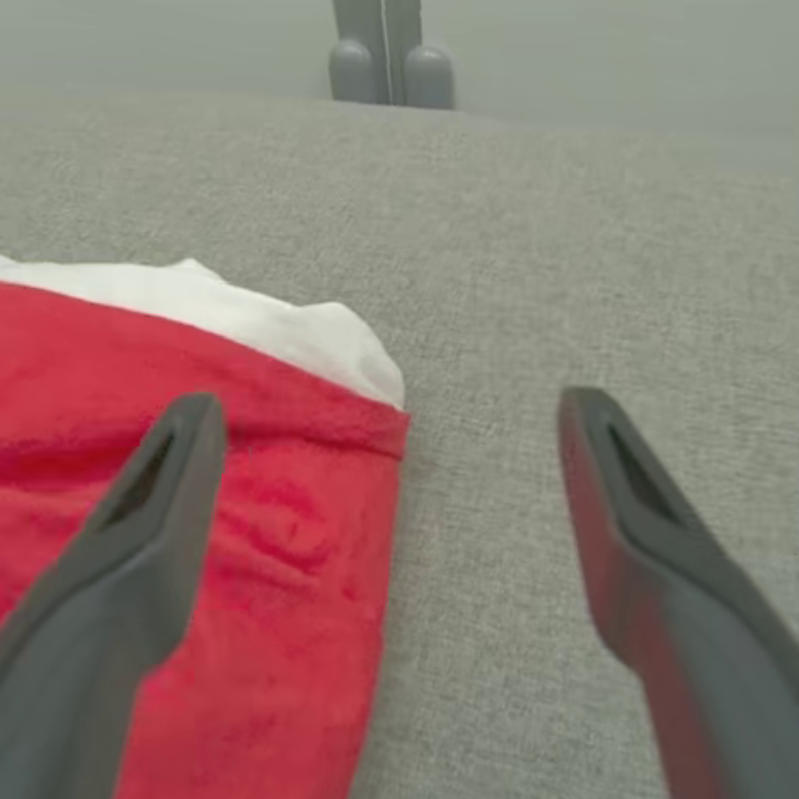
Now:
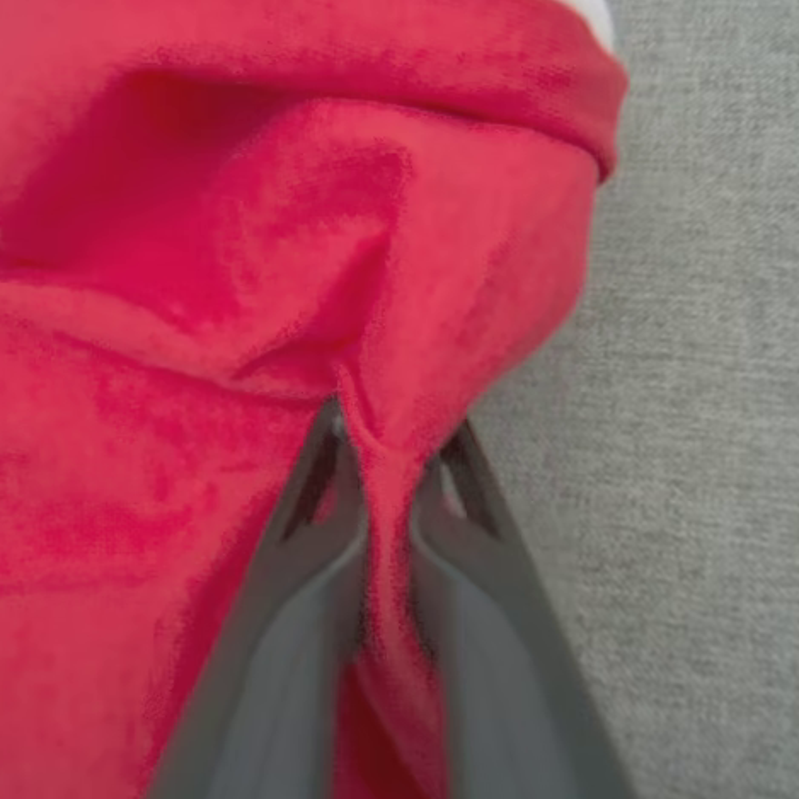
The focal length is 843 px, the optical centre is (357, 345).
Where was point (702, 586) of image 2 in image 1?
[598, 789]
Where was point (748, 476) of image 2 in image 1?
[633, 716]
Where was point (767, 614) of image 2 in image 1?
out of view
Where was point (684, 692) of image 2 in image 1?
out of view
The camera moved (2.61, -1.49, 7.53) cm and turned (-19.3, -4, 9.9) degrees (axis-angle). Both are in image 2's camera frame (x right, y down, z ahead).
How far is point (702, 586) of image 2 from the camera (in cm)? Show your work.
In image 1: (598, 789)
Lens distortion: small
Without the rotation = (598, 789) rotated by (19.3, 4, -9.9) degrees = (680, 431)
Disparity in y = 431 - 586 = -155 px
Pixels from centre = 431 - 345 = 86 px
Depth = (focal length * move down - pixels from centre * move ahead) / disparity = (843 * (-1.49) - 86 * 7.53) / (-155) = (-1256.07 - 647.58) / (-155) = -1903.65 / (-155) = 12.3 cm
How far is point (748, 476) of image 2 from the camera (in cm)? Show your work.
In image 1: (633, 716)
Lens distortion: small
Without the rotation = (633, 716) rotated by (19.3, 4, -9.9) degrees = (710, 363)
Disparity in y = 363 - 476 = -113 px
Pixels from centre = 363 - 345 = 18 px
Depth = (focal length * move down - pixels from centre * move ahead) / disparity = (843 * (-1.49) - 18 * 7.53) / (-113) = (-1256.07 - 135.54) / (-113) = -1391.61 / (-113) = 12.3 cm
